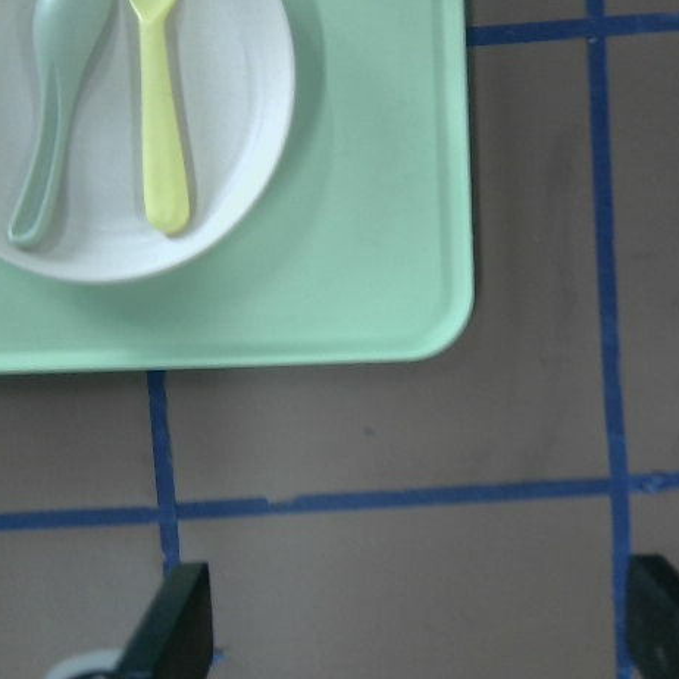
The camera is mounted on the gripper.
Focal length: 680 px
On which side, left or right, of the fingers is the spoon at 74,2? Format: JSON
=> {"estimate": "left"}
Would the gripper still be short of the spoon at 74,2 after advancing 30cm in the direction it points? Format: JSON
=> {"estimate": false}
